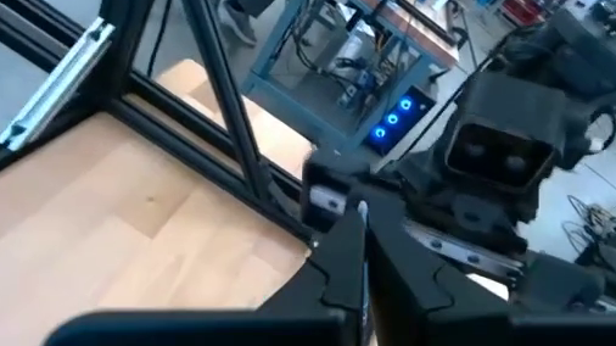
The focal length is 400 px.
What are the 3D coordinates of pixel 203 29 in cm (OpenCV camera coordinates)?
(-10.1, -13.9, 38.6)

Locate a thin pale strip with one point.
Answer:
(363, 210)

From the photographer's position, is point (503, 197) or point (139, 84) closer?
point (503, 197)

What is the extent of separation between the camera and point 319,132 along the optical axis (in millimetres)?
1973

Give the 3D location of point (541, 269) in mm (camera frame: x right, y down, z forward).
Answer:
(104, 43, 172)

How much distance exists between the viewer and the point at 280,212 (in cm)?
49.1

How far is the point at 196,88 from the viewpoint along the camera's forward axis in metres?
0.59

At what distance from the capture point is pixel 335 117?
2.01 meters

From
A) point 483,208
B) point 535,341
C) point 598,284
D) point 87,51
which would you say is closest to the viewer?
point 535,341

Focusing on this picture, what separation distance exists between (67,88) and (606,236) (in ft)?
13.11

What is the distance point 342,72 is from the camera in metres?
2.36

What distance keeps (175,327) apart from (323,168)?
0.18 meters

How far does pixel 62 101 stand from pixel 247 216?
227mm

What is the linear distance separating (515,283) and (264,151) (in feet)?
1.41

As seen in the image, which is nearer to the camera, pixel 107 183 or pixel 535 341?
pixel 535 341

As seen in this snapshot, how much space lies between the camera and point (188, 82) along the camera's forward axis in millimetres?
585

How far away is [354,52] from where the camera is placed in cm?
254.6

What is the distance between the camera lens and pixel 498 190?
199 mm
